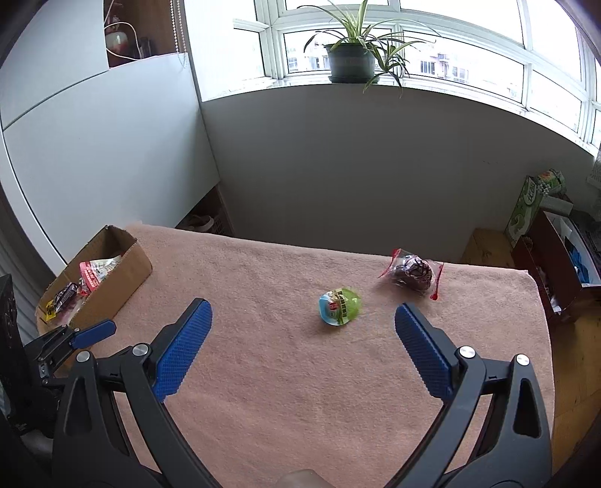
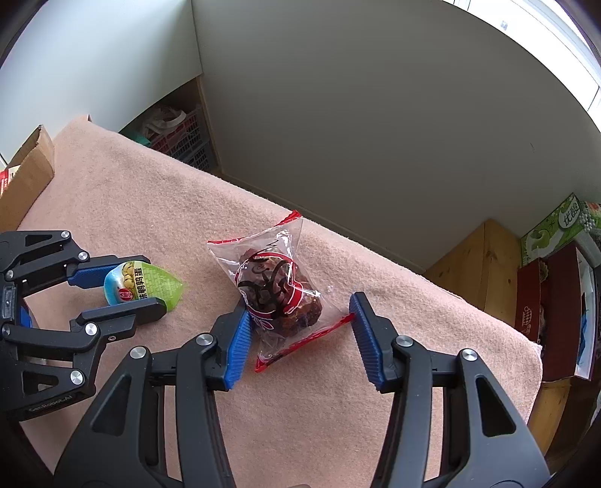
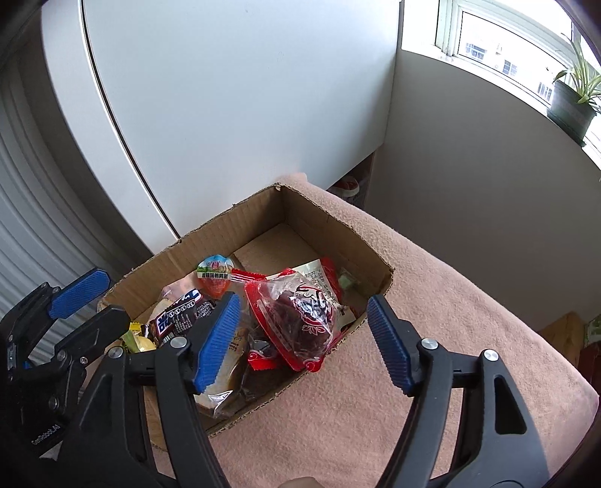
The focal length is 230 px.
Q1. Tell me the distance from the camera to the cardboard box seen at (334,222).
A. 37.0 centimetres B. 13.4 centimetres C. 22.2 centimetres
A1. C

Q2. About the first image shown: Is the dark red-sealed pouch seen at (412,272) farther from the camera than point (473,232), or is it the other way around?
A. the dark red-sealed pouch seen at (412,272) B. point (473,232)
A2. B

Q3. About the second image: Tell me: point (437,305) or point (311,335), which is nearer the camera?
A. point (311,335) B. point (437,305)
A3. A

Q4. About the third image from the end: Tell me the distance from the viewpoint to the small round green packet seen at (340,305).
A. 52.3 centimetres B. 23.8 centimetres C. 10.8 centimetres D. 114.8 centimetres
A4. B

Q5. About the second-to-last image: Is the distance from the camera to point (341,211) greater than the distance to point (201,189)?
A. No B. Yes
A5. B

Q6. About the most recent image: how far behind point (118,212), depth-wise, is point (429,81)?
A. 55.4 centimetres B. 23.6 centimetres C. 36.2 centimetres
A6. B

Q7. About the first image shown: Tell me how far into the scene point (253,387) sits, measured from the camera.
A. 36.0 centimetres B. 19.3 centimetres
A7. B

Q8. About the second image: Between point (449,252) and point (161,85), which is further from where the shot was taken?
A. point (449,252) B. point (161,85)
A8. A

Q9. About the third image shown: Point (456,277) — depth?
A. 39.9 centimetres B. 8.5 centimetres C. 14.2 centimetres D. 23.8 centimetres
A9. D

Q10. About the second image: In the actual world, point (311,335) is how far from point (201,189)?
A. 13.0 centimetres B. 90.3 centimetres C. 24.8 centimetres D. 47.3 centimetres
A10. A

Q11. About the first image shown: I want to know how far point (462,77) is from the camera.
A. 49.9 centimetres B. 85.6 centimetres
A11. B

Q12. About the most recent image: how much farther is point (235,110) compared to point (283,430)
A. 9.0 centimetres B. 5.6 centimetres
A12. A

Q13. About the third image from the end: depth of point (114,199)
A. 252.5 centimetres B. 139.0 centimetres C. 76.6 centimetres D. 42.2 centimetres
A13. D

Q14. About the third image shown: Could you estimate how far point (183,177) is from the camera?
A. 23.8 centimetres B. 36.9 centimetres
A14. A

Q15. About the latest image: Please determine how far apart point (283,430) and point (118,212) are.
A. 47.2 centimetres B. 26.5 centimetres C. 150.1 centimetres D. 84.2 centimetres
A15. B

